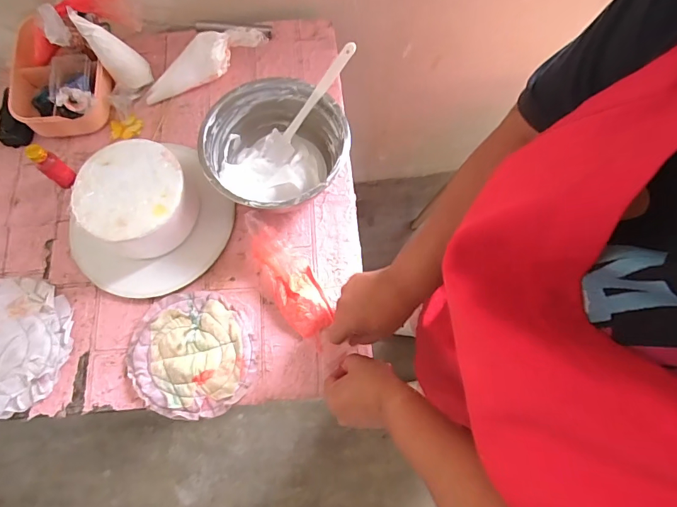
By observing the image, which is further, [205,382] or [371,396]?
[205,382]

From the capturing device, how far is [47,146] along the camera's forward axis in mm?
622

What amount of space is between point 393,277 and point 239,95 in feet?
1.071

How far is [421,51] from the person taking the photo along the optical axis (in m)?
0.882

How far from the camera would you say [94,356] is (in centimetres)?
52.5

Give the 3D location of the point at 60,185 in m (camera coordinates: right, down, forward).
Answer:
(-0.435, -0.106, 0.597)

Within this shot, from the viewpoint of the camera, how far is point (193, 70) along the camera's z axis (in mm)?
636

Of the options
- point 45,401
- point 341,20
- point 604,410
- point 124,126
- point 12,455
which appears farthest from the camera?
point 12,455

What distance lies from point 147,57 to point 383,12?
0.437 m

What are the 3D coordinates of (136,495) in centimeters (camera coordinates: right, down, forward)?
(-55.3, 66.1, 106.6)

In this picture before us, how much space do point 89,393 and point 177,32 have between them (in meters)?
0.613

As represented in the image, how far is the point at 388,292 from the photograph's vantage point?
454 millimetres

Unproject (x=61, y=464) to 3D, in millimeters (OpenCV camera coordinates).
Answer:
(-782, 596, 1080)

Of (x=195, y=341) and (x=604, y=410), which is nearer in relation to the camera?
(x=604, y=410)

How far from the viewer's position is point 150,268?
55.5 centimetres

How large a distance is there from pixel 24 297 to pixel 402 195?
108.4cm

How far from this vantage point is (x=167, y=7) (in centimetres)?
70.6

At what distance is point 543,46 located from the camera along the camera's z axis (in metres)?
0.891

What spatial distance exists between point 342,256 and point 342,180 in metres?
0.118

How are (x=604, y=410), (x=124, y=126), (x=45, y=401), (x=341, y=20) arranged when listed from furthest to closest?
(x=341, y=20) > (x=124, y=126) > (x=45, y=401) > (x=604, y=410)

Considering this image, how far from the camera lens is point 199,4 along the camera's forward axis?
27.99 inches

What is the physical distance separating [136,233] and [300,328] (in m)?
0.243
